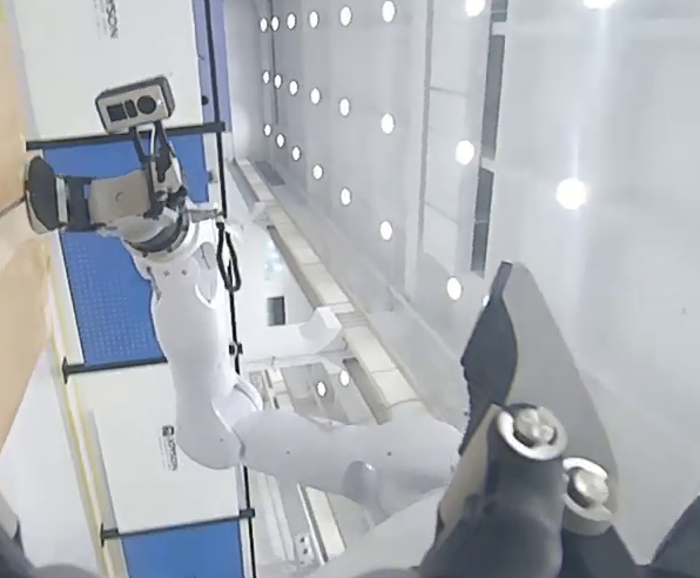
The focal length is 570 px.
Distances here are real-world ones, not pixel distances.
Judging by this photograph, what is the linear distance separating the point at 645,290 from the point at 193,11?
465.2 cm

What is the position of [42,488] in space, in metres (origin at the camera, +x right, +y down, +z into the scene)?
(-1.700, 1.136, 2.943)

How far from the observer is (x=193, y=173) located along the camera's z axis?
3.052 m

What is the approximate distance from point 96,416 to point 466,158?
491.8cm

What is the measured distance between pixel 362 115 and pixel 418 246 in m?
2.035

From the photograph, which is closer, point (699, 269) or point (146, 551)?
point (146, 551)

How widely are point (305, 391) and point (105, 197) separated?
23.795ft

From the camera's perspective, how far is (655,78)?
16.631 feet

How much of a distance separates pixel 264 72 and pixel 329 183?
6.472 ft

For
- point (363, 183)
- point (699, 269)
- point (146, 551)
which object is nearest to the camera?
point (146, 551)

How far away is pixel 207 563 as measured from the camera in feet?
12.736

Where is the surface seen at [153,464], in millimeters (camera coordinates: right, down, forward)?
(-1308, 1193, 3689)

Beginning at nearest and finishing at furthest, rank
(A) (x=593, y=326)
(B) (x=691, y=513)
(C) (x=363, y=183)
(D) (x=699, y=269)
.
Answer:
(B) (x=691, y=513) → (D) (x=699, y=269) → (A) (x=593, y=326) → (C) (x=363, y=183)

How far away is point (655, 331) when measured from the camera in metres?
5.554

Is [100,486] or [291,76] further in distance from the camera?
[291,76]

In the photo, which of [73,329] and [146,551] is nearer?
[73,329]

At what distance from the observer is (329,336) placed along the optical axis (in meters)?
7.796

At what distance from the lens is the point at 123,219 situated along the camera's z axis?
0.443 metres

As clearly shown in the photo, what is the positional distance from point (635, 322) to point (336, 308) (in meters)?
3.715

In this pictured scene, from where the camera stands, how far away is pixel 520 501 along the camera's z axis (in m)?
0.079

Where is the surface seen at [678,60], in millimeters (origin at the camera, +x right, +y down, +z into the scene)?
(2624, -1839, 4893)

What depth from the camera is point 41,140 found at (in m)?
2.718

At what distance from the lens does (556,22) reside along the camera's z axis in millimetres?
5634
